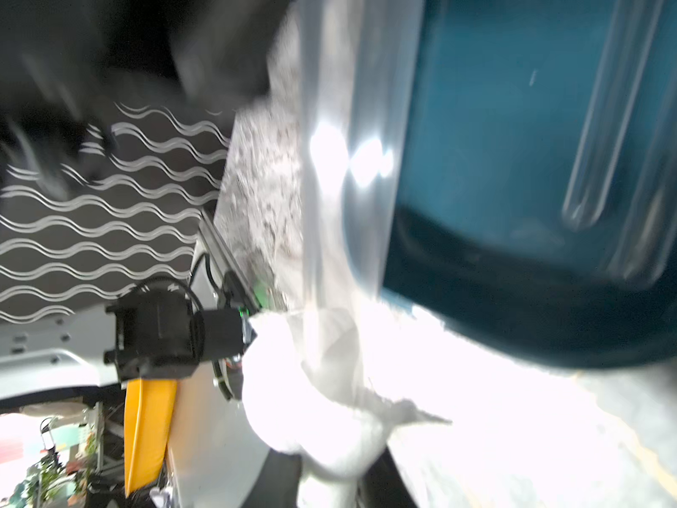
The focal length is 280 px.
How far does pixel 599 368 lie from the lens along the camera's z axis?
0.281 feet

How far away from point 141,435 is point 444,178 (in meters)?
0.80

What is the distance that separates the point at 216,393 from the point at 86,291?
0.32 meters

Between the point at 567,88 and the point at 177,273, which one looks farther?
the point at 177,273

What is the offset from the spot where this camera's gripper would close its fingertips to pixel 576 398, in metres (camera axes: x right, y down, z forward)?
(0.113, 0.015, 0.041)

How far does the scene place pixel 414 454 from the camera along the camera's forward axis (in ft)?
0.66

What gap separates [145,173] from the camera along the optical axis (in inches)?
20.00

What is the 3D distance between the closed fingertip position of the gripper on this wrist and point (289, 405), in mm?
26

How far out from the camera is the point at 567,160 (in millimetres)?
140

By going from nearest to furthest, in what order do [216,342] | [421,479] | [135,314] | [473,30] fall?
[473,30] < [421,479] < [135,314] < [216,342]

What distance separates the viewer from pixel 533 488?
149mm

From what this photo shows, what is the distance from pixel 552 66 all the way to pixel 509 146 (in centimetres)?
3.9

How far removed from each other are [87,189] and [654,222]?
0.66 meters

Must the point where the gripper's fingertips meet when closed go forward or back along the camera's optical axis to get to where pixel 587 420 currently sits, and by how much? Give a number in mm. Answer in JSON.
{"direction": "forward", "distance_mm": 38}

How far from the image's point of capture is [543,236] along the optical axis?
5.78 inches

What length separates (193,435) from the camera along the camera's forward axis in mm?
557

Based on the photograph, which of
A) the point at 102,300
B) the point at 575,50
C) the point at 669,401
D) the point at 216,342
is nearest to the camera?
the point at 669,401

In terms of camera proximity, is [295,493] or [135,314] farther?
[135,314]

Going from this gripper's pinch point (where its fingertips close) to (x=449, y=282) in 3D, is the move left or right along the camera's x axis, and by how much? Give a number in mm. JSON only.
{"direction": "right", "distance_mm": 65}

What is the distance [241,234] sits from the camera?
44.5 centimetres

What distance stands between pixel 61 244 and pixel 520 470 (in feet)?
2.21

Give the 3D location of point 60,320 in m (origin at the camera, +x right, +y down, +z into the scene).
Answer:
(-0.262, 0.059, 0.265)

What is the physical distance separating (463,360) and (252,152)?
38.5 centimetres

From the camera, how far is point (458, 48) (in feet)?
0.60

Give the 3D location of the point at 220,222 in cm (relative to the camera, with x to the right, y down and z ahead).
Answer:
(-21.9, -5.6, 52.4)

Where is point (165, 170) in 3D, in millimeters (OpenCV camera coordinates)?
(-324, -146, 525)

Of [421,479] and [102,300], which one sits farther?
[102,300]
